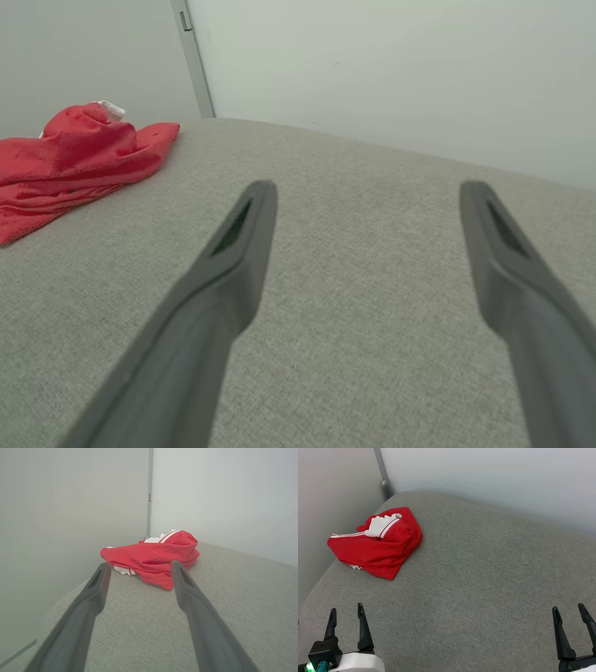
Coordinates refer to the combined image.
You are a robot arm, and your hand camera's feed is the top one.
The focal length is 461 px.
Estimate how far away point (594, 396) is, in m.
0.061
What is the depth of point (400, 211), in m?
0.376
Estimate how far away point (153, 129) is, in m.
0.562
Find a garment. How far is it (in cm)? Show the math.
Pixel: (52, 173)
Endpoints: (44, 131), (80, 205)
Apparent size = √((80 − 44)² + (205 − 131)²) = 82 px
True size ≈ 7.3 cm
Distance from the camera = focal length × true size / apparent size = 461 × 7.3 / 82 = 41.0 cm
